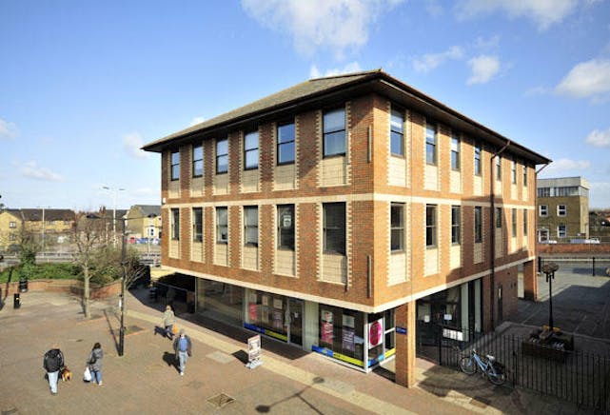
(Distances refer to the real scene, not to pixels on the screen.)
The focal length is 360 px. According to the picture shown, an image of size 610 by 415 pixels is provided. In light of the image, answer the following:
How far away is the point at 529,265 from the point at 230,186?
20414 millimetres

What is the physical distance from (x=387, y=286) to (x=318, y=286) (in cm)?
241

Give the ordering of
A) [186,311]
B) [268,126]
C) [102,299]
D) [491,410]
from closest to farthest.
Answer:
[491,410] → [268,126] → [186,311] → [102,299]

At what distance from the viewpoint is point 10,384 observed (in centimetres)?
1192

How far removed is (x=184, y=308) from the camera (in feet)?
72.9

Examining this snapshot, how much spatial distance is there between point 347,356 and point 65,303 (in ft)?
67.8

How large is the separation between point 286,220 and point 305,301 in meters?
3.68

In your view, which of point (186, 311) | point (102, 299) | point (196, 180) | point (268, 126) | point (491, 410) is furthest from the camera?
point (102, 299)

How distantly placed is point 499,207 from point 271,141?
1275 centimetres

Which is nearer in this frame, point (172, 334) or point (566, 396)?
point (566, 396)

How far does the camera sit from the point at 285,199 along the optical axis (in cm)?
1372

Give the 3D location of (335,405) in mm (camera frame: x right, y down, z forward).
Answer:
(882, 5746, 10461)

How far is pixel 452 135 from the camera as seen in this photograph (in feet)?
50.1

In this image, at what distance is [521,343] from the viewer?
16016 mm

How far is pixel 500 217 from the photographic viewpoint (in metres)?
19.2

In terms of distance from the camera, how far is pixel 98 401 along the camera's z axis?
35.5ft

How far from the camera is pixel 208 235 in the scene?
17531 millimetres

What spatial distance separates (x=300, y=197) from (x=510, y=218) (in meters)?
13.8

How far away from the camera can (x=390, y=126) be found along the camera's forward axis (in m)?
11.9

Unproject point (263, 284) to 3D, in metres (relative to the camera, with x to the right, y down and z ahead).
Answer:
(-1.69, 3.10, 14.60)

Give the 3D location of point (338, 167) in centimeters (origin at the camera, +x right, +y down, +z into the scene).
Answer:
(112, -135, 1210)

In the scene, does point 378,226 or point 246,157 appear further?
point 246,157

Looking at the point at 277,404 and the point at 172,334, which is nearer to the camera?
the point at 277,404
